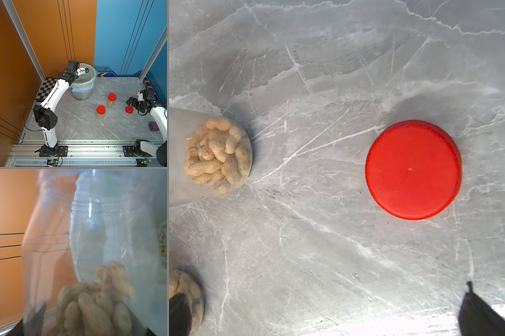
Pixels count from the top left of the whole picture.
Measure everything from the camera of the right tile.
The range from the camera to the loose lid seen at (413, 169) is 8 in.
